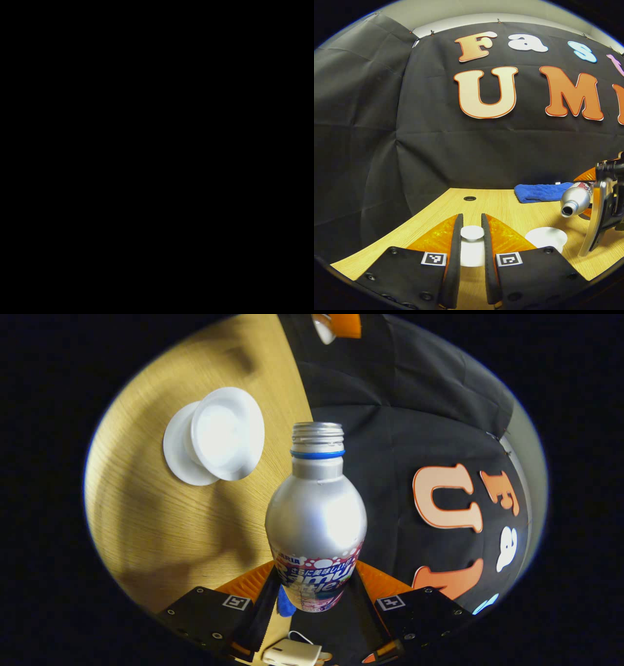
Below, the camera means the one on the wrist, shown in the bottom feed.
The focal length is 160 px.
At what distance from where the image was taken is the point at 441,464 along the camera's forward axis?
390 mm

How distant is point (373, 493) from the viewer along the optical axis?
1.373ft

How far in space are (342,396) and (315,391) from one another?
0.113m

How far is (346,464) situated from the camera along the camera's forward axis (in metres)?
0.480

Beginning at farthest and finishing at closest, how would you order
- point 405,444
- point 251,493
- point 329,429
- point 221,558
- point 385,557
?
point 405,444 > point 385,557 > point 251,493 > point 221,558 > point 329,429

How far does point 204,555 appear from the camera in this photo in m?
0.123

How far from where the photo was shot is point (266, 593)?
80 millimetres

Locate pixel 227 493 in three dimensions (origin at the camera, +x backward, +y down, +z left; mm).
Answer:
(-165, 0, 102)

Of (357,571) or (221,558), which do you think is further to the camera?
(221,558)

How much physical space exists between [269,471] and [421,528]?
386 mm

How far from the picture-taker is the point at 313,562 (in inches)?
2.88

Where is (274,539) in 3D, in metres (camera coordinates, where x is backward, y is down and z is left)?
(-0.078, 0.027, 0.021)

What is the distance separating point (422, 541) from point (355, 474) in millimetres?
292

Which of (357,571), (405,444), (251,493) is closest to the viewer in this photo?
(357,571)

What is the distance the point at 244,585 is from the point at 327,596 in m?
0.065

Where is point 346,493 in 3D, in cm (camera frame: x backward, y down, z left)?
(-7.8, -0.1, -1.7)

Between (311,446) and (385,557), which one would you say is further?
(385,557)

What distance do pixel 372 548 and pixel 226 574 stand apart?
0.323m

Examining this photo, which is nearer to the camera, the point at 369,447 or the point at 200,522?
the point at 200,522

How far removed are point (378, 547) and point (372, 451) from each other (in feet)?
1.114

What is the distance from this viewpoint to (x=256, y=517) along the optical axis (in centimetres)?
22.2

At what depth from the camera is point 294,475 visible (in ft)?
0.262

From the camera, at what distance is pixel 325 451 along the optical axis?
69 millimetres
